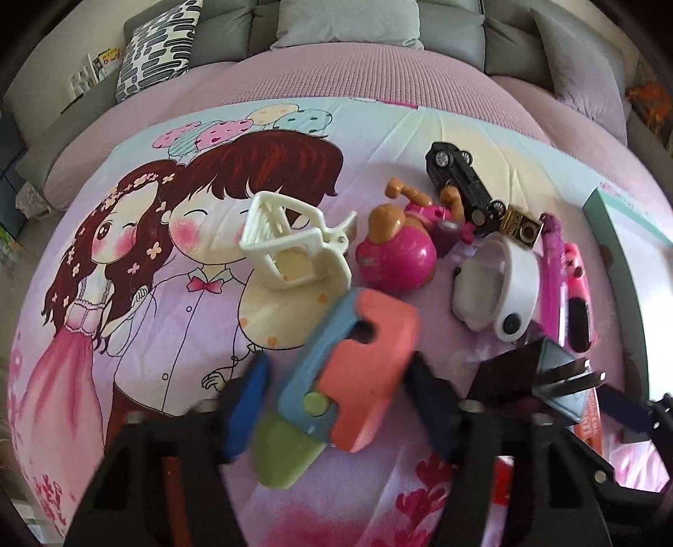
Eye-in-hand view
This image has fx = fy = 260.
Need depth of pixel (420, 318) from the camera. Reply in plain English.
The scene depth at pixel (420, 318) is 13.1 cm.
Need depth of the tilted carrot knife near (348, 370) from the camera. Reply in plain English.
The scene depth at the tilted carrot knife near (348, 370) is 9.8 cm.
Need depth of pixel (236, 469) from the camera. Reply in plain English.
The scene depth at pixel (236, 469) is 9.6 cm.
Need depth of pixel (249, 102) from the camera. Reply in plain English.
The scene depth at pixel (249, 102) is 26.8 cm.
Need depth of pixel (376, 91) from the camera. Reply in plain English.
The scene depth at pixel (376, 91) is 27.7 cm.
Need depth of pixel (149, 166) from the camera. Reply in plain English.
The scene depth at pixel (149, 166) is 19.7 cm.
